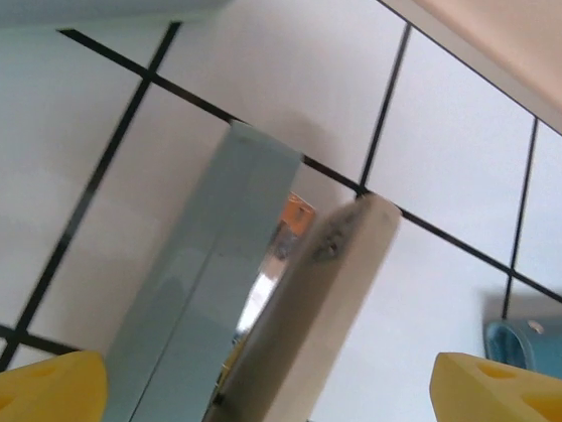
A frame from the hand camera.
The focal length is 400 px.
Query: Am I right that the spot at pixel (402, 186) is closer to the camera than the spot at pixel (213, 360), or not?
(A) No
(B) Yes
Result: (A) No
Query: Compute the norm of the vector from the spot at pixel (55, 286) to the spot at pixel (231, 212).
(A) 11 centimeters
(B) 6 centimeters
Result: (B) 6 centimeters
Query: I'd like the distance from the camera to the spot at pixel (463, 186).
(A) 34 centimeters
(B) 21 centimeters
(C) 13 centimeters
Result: (B) 21 centimeters
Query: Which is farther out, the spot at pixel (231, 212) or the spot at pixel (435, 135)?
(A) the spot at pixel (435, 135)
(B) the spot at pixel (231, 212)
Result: (A) the spot at pixel (435, 135)
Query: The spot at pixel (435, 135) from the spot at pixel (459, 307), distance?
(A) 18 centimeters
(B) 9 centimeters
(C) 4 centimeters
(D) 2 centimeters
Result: (B) 9 centimeters
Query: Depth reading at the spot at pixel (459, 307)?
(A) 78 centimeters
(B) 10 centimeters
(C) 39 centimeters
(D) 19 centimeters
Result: (D) 19 centimeters
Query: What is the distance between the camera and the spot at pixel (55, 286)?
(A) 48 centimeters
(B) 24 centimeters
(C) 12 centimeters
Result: (C) 12 centimeters
